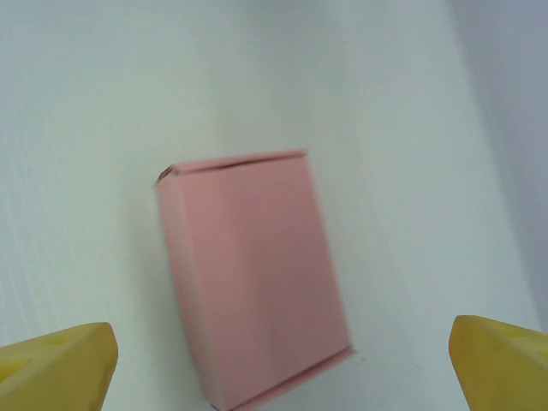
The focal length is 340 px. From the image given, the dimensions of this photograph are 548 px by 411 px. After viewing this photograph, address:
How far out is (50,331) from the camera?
0.602 ft

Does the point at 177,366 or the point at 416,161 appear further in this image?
the point at 416,161

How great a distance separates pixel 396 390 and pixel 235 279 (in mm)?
217

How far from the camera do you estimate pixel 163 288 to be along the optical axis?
21.8 cm

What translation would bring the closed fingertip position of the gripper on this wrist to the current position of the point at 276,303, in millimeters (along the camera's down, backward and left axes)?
(26, -115, 1)

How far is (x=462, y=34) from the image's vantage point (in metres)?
0.483

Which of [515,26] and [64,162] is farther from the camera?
[515,26]

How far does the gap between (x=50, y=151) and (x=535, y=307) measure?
595mm

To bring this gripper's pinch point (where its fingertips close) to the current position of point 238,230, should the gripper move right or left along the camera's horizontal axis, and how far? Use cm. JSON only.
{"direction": "left", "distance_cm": 2.4}

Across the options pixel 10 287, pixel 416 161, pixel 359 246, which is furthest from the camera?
pixel 416 161

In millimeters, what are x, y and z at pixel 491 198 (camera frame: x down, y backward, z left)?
(-10, -454, -296)

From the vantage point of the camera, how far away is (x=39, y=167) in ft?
0.635

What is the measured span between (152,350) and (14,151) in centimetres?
14.2

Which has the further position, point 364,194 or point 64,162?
point 364,194

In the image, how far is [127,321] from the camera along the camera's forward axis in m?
0.204

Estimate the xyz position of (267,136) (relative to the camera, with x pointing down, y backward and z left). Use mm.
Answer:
(-58, -280, 7)

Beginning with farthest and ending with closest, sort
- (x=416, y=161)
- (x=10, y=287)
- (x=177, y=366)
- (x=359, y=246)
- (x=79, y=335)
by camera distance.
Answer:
(x=416, y=161) > (x=359, y=246) > (x=177, y=366) > (x=10, y=287) > (x=79, y=335)

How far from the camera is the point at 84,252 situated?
0.650ft

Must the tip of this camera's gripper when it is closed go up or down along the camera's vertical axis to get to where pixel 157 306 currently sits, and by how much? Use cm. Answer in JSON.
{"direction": "down", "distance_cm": 2.9}

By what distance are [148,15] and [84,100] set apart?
84 millimetres

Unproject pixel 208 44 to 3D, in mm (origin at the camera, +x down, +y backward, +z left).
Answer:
(-128, -265, 54)

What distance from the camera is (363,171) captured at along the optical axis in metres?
0.333

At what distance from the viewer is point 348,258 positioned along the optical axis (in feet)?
0.999

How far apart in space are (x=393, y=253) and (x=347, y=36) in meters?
0.233

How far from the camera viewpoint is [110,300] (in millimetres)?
201

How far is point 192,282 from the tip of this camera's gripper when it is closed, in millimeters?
114

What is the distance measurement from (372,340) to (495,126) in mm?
370
